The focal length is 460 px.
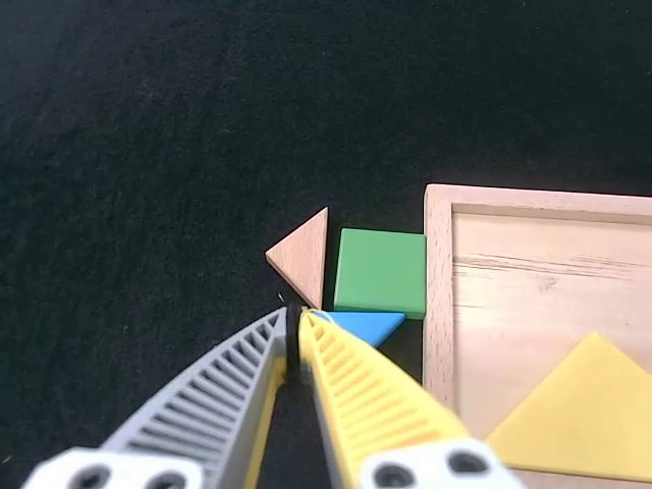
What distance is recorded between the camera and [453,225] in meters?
0.200

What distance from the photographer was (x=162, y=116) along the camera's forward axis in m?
0.239

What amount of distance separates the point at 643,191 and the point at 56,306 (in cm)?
25.7

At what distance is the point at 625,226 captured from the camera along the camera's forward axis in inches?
7.72

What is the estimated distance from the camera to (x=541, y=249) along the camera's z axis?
19.3cm

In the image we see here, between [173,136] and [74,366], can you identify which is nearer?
[74,366]

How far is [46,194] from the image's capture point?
217 millimetres

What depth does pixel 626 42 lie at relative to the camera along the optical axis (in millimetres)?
252

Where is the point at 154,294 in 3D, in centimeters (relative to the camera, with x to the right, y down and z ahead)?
(-6.6, 2.3, 18.9)

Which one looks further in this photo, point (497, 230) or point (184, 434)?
point (497, 230)

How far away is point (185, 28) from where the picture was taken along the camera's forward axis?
0.275 meters

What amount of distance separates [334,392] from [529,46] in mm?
236

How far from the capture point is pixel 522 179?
0.212m

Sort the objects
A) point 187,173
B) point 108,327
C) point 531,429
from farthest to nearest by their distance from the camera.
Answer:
point 187,173 → point 108,327 → point 531,429

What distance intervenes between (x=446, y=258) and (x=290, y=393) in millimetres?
82

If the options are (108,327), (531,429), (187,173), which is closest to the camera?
(531,429)

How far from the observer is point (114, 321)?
0.606ft

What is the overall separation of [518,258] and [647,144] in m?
0.094

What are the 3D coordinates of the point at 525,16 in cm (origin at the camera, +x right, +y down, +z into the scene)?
(12.0, -12.7, 26.6)

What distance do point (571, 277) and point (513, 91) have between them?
0.344ft

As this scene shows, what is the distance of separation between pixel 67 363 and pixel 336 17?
0.227 m

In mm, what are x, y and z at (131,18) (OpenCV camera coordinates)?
(-111, -133, 281)

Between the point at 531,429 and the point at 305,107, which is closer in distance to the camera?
the point at 531,429
